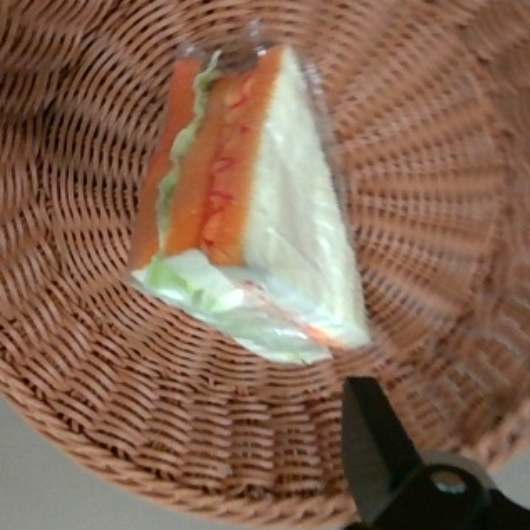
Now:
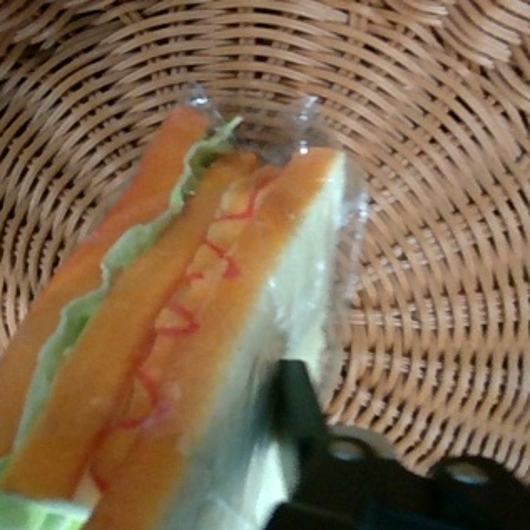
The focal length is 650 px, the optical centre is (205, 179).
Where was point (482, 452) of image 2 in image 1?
[464, 207]
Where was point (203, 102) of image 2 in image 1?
[192, 50]
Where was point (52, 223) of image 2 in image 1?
[123, 175]
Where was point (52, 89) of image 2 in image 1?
[88, 90]
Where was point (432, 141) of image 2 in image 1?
[341, 17]
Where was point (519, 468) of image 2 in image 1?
[492, 207]
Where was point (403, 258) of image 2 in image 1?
[358, 101]
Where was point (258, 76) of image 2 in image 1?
[214, 24]
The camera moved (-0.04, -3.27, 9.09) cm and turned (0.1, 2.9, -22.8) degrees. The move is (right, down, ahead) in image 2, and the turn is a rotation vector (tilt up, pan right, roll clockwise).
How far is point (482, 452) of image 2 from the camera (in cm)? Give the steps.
In image 1: (464, 207)
Lens distortion: small
With the camera's turn undone = (464, 207) rotated by (-0.1, -2.9, 22.8) degrees = (397, 298)
Disparity in y = 298 - 452 = -154 px
Pixels from centre = 298 - 179 = 119 px
Depth = (focal length * move down - pixels from centre * move ahead) / disparity = (650 * (-3.27) - 119 * 9.09) / (-154) = (-2125.5 - 1081.71) / (-154) = -3207.21 / (-154) = 20.8 cm
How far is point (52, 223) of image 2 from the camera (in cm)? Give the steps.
In image 1: (123, 175)
Lens distortion: small
With the camera's turn undone = (123, 175) rotated by (-0.1, -2.9, 22.8) degrees = (98, 138)
Disparity in y = 138 - 223 = -85 px
Pixels from centre = 138 - 179 = -41 px
Depth = (focal length * move down - pixels from centre * move ahead) / disparity = (650 * (-3.27) - (-41) * 9.09) / (-85) = (-2125.5 - (-372.69)) / (-85) = -1752.81 / (-85) = 20.6 cm
